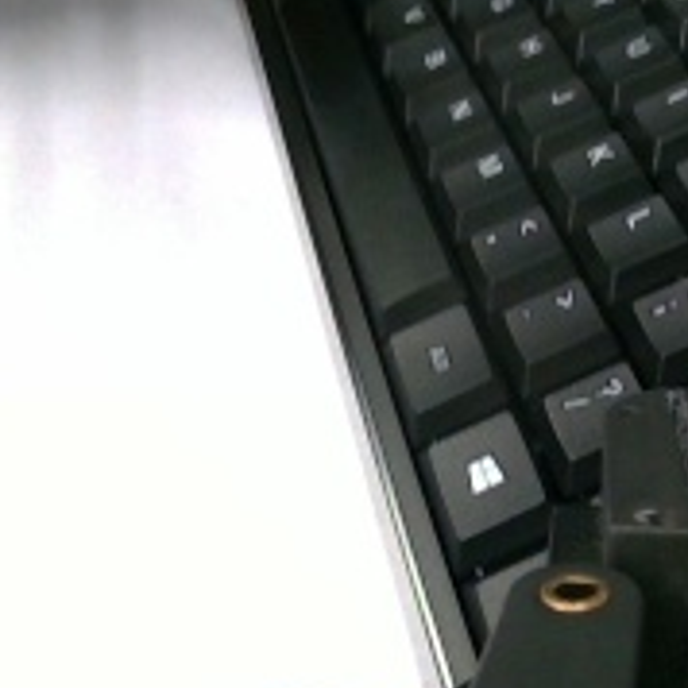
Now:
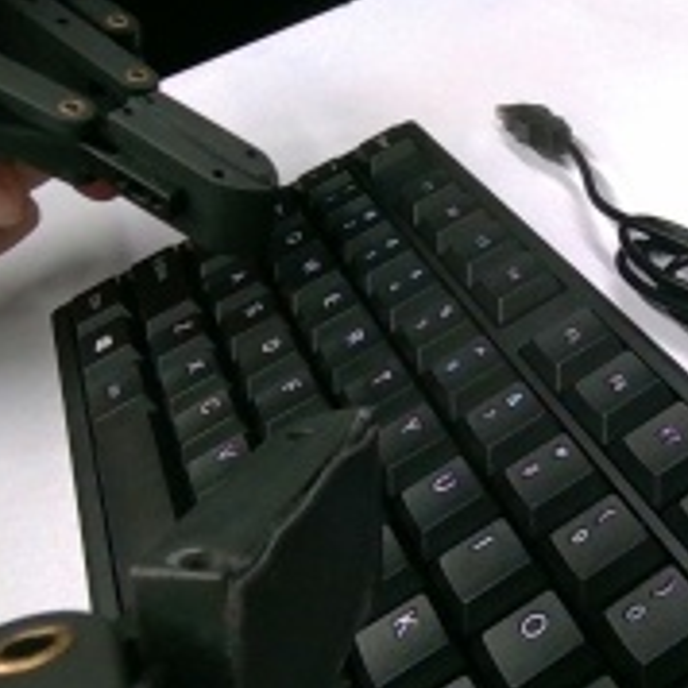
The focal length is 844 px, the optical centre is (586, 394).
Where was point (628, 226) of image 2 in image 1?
out of view
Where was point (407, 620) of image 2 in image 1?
[602, 154]
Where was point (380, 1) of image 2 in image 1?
out of view
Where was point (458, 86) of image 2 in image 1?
out of view
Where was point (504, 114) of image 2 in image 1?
out of view
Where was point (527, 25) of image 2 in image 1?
out of view
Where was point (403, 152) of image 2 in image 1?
out of view
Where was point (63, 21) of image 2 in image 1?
out of view
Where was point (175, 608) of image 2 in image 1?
on the gripper
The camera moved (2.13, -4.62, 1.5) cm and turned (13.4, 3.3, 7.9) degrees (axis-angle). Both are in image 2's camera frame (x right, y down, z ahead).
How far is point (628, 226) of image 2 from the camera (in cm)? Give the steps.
In image 1: out of view, so can't triangulate
Depth ≈ 22.8 cm
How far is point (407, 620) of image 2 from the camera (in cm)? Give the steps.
In image 1: (602, 154)
Lens distortion: small
With the camera's turn undone = (602, 154) rotated by (-13.4, -3.3, -7.9) degrees = (535, 360)
Parallax in y = 360 − 620 = -260 px
Pixels from centre = 360 − 394 = -34 px
Depth = (focal length × move down − pixels from centre × move ahead) / parallax = (844 × (-4.62) − (-34) × 1.5) / (-260) = (-3899.28 − (-51)) / (-260) = -3848.28 / (-260) = 14.8 cm
